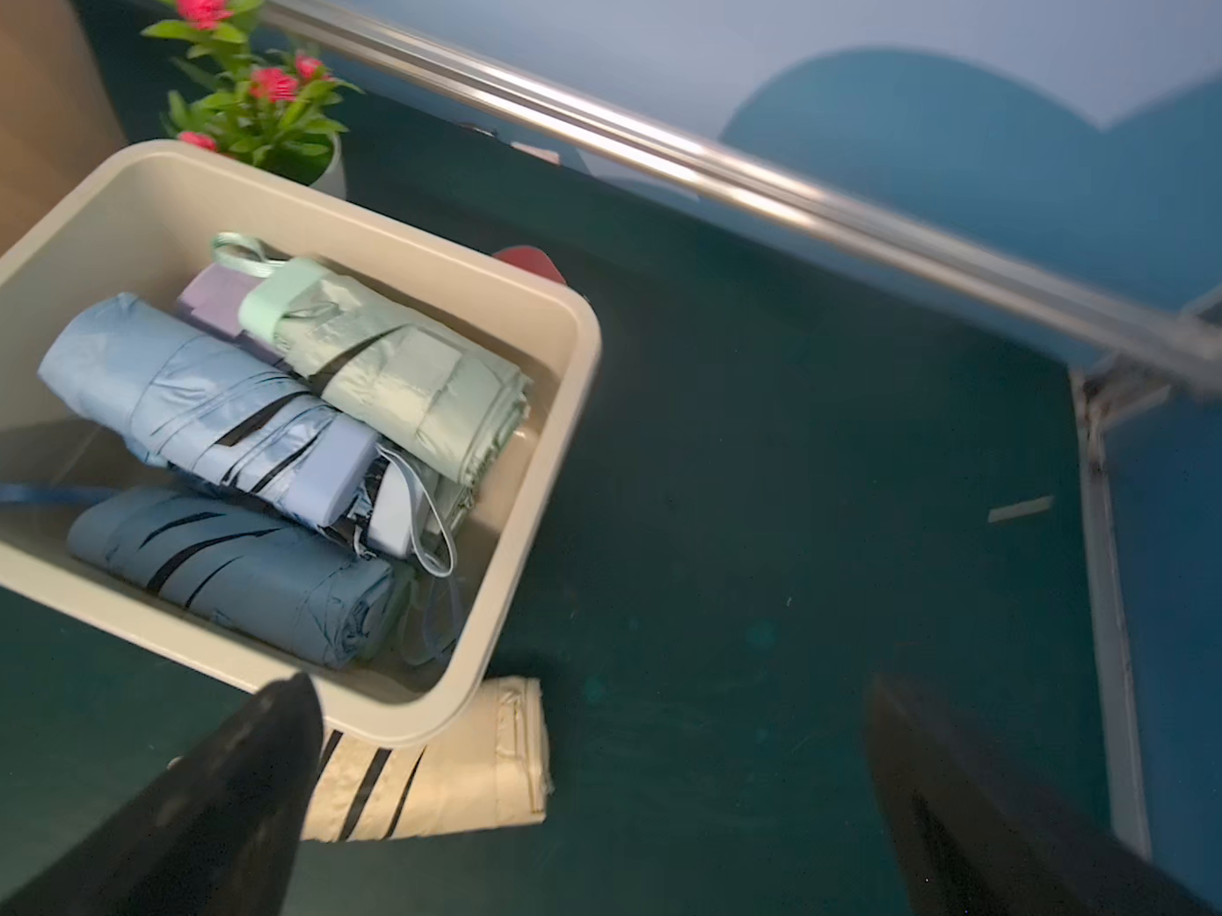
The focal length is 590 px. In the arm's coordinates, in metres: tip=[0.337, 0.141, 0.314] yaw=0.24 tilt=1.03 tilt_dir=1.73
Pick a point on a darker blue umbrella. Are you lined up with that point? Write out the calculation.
Darker blue umbrella: at (235, 565)
Going straight down, the gripper lands at: (518, 773)
Error right in the picture ~ -0.152 m
Error up in the picture ~ 0.082 m
Picture right, in the arm's axes = (cos(yaw), sin(yaw)) = (cos(0.24), sin(0.24)) = (0.971, 0.238)
Picture up, in the arm's axes = (-sin(yaw), cos(yaw)) = (-0.238, 0.971)
Move = error right * picture right + error up * picture up = -0.152 * (0.971, 0.238) + 0.082 * (-0.238, 0.971) = (-0.167, 0.043) m
Goal = tip + move = (0.337, 0.141) + (-0.167, 0.043) = (0.170, 0.184) m
Distance to move = sqrt((-0.167)**2 + 0.043**2) = 0.172 m
Lined up (within 0.02 m)? 0.172 >= 0.02, so no
